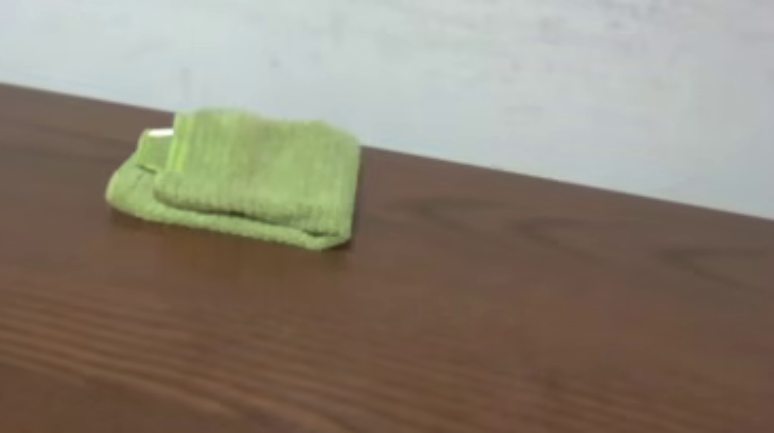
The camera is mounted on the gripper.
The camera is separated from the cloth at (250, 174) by 483 millimetres.
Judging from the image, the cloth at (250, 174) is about 157 millimetres long.
